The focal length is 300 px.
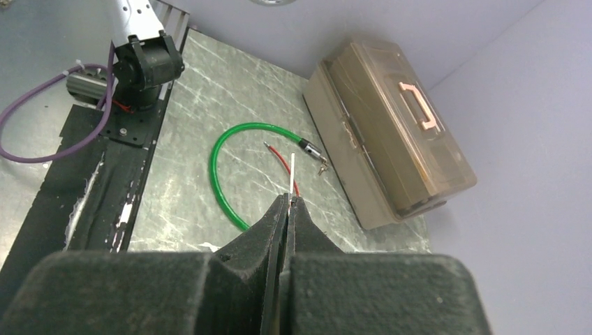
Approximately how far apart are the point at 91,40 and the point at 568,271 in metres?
0.981

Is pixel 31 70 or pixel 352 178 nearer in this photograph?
pixel 31 70

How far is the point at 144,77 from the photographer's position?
442 millimetres

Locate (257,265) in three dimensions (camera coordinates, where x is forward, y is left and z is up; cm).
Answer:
(6.5, 0.9, -2.1)

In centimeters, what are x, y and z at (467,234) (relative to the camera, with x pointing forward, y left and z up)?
(73.4, -40.5, -16.6)

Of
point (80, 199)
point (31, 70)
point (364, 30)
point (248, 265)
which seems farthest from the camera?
point (364, 30)

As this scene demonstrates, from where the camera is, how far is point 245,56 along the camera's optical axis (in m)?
0.773

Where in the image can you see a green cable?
(212, 164)

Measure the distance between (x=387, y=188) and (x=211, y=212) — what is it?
36.0 centimetres

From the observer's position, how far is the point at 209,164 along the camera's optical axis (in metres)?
0.577

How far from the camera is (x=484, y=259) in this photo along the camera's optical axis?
682 mm

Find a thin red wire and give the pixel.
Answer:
[285,164]

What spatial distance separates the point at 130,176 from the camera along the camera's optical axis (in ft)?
1.614

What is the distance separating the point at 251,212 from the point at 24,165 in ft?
1.136

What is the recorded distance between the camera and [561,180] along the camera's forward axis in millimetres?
594

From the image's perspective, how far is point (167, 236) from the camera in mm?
481

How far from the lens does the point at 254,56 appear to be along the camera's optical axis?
787 millimetres

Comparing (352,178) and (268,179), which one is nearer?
(268,179)

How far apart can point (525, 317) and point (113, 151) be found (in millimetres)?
820
